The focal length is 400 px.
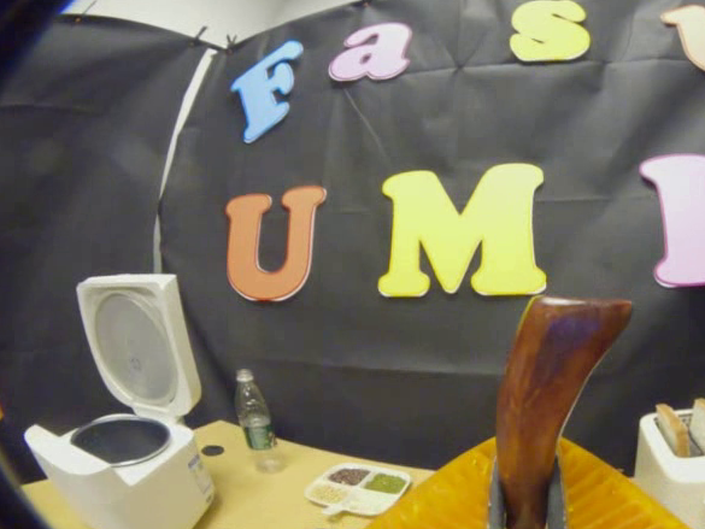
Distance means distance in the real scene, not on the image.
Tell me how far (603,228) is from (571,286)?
14.2cm

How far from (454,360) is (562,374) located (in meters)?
0.686

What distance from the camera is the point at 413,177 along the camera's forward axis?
83.5 centimetres

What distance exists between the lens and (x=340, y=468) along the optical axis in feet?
2.126

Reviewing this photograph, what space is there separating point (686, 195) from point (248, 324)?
104.0cm

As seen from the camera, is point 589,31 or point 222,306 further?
point 222,306

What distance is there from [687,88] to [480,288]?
2.309 feet

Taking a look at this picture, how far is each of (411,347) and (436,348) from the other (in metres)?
0.055

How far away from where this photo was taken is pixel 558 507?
73 mm

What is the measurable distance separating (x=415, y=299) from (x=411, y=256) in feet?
0.337

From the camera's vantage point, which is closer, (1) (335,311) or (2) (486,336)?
(2) (486,336)

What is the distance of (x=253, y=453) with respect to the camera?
0.655 metres

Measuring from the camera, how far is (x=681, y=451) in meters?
0.268

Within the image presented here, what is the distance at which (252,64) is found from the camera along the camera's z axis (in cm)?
116.8

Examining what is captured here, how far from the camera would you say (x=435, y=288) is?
0.769 metres

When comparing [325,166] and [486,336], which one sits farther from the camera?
[325,166]

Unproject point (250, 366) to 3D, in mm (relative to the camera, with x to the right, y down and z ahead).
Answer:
(-283, 278, 951)

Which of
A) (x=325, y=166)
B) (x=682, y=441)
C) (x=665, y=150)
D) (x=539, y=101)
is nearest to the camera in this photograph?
(x=682, y=441)

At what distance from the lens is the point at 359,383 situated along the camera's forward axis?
2.707 feet

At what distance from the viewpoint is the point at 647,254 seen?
21.60 inches

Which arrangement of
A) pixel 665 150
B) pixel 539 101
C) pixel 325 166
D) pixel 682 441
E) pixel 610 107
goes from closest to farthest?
pixel 682 441, pixel 665 150, pixel 610 107, pixel 539 101, pixel 325 166

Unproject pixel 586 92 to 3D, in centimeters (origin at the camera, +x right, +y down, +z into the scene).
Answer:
(46.3, -45.2, 66.4)

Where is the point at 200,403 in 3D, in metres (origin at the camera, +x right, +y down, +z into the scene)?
(-0.467, 0.401, 0.973)
